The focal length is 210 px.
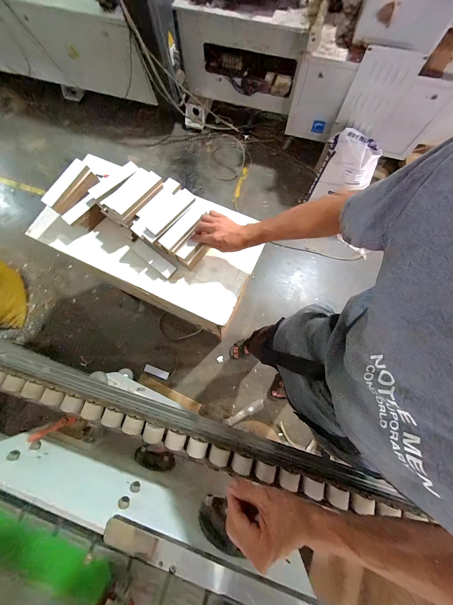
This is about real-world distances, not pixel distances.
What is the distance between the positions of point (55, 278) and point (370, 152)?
217.0cm

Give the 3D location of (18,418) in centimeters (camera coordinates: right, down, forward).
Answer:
(-65.8, 36.4, 66.3)

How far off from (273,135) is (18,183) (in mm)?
2084

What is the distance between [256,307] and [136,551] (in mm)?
1139

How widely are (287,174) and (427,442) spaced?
1.97 meters

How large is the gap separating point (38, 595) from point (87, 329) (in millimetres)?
1267

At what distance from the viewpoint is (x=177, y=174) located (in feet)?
5.32

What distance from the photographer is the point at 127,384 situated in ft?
1.94

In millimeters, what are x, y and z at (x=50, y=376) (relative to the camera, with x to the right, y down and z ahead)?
(-375, 158, 449)

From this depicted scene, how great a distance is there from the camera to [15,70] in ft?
5.26

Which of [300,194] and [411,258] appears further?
[300,194]

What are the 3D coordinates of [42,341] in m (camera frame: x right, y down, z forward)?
(-1.153, 0.242, 1.318)

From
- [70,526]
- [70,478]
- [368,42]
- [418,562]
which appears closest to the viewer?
[418,562]

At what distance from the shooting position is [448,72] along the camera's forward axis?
1.20m

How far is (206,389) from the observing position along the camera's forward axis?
3.975ft

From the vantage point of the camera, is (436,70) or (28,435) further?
(436,70)

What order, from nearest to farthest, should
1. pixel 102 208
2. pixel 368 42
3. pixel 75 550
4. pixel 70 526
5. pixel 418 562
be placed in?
pixel 418 562, pixel 75 550, pixel 70 526, pixel 102 208, pixel 368 42

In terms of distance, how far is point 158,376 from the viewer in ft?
4.03

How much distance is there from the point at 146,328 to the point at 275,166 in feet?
5.32

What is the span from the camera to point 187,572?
32.0cm

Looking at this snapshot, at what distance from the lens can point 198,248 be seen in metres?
0.57

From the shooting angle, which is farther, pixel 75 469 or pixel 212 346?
pixel 212 346

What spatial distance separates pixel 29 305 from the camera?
1470 millimetres
